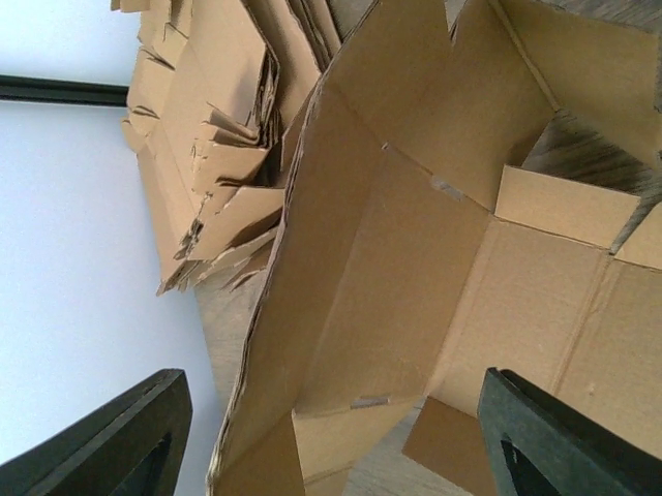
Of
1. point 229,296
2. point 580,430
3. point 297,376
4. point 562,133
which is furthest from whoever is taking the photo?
point 229,296

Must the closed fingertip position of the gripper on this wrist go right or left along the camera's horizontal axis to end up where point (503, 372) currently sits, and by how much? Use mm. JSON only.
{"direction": "right", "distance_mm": 36}

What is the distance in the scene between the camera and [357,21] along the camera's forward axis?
1.005ft

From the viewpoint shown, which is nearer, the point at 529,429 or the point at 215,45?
the point at 529,429

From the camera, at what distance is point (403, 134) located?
13.6 cm

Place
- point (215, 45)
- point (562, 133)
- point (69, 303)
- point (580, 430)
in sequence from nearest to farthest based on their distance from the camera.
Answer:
1. point (580, 430)
2. point (562, 133)
3. point (215, 45)
4. point (69, 303)

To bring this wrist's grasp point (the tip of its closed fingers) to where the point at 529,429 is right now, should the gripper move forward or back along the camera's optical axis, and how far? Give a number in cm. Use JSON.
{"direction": "back", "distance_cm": 2.3}

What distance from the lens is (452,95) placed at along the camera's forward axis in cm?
14.5

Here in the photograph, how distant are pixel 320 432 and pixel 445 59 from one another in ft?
0.510

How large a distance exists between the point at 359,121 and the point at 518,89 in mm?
97

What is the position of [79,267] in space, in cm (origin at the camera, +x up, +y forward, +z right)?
(-3.2, 66.5, -41.5)

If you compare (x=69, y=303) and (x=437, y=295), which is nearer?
(x=437, y=295)

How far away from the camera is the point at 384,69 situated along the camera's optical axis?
0.114 meters

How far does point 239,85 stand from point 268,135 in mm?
80

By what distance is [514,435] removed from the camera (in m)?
0.078

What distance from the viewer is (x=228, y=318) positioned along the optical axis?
23.72 inches

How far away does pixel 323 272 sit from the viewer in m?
0.131

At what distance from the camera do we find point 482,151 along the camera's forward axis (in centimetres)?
17.7

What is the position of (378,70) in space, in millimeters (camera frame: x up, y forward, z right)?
(50, 113, 14)

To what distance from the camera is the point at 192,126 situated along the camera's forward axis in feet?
1.662

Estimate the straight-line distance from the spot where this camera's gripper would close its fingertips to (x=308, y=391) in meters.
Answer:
0.064

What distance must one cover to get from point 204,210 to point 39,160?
0.438m

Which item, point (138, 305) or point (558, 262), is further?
point (138, 305)

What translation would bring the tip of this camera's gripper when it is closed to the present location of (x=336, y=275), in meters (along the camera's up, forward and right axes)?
(0.025, 0.044, 0.001)

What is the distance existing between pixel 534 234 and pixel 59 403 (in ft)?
2.292

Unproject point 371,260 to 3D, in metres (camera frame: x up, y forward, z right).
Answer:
(-0.005, 0.152, 0.016)

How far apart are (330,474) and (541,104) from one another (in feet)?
0.716
